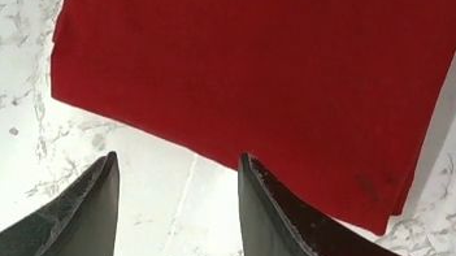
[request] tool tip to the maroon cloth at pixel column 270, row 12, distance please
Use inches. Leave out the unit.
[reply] 6.4
